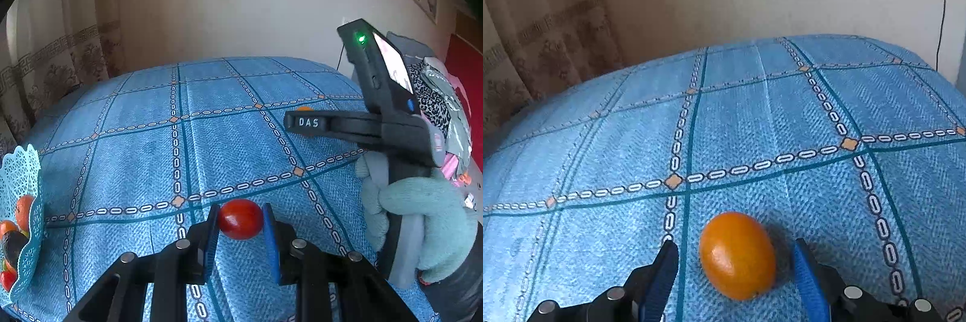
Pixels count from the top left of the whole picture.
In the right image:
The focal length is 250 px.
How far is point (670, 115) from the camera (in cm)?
22.9
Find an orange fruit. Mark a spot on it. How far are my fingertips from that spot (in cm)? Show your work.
Where the fingertips would meet: at (736, 249), depth ≈ 12.9 cm
Orange fruit: at (737, 256), depth ≈ 10.2 cm
Forward = object depth − fingertip depth = 10.2 − 12.9 = -2.7 cm
Right of the fingertips ≈ 0.0 cm
Down from the fingertips ≈ -0.5 cm
Total distance = √(forward² + right² + down²) = √((-2.7)² + 0.0² + (-0.5)²) = 2.7 cm
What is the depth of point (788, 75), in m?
0.240
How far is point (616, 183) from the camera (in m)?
0.182
